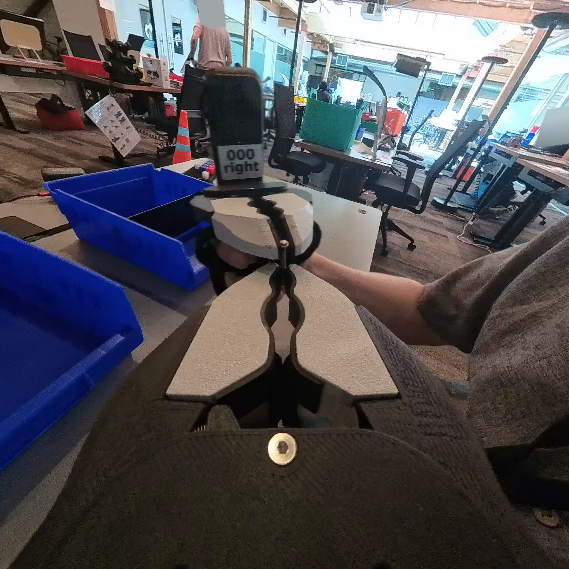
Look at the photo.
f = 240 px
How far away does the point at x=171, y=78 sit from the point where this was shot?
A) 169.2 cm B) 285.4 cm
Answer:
B
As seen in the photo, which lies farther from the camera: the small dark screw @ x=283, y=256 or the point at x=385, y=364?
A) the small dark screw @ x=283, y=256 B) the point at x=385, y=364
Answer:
A
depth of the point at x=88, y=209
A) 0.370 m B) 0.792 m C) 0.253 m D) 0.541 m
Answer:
A
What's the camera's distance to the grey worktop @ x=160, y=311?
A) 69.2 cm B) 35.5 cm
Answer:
B
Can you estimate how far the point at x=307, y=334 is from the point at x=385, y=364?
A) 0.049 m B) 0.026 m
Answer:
B
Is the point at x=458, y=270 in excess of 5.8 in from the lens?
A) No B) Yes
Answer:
B
